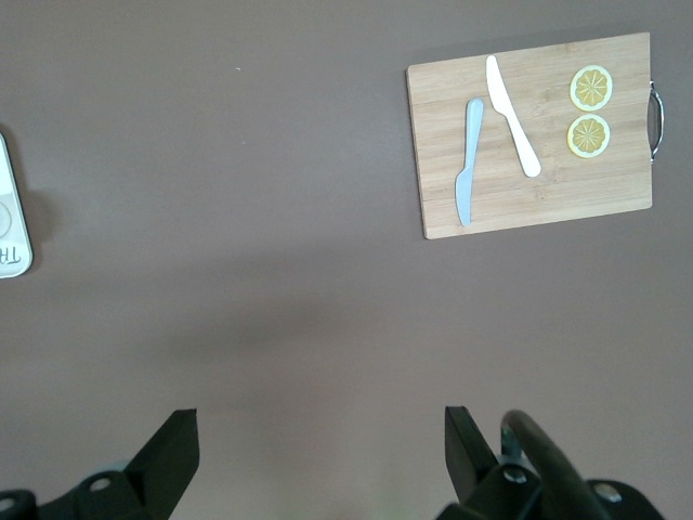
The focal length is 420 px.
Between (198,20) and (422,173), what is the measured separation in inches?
14.47

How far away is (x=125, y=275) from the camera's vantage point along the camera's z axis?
615 mm

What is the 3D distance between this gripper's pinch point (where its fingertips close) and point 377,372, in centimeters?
49.4

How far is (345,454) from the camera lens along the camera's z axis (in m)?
0.665

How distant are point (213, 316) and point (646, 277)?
65.3 centimetres

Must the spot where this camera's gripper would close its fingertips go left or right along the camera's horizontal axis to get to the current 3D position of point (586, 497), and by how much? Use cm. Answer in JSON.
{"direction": "right", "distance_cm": 6.3}

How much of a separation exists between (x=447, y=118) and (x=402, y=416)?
1.473 feet

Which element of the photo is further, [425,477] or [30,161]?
[425,477]

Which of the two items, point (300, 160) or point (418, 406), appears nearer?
point (300, 160)

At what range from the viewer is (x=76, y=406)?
0.647 meters

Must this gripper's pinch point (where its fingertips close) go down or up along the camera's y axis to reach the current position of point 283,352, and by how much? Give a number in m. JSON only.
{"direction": "down", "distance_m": 0.078}

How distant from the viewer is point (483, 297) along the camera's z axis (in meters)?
0.626

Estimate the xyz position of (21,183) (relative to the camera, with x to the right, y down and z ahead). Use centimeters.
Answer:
(-46.7, -11.1, 59.1)

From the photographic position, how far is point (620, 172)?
1.939 feet

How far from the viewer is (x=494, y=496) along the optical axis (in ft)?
0.316

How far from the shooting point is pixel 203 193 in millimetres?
597

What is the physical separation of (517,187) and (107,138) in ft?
1.898

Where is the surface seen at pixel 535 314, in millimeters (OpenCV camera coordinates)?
(282, 80, 631)

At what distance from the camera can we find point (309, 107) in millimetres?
579

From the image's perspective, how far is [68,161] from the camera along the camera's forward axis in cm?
58.7

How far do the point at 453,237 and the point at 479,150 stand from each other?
12.7cm

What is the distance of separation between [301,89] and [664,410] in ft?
2.436

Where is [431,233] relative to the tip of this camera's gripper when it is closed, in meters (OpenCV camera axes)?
(0.128, -0.100, 0.432)

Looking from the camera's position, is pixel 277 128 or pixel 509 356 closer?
pixel 277 128

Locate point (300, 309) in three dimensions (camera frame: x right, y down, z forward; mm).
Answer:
(-73, 71, 626)
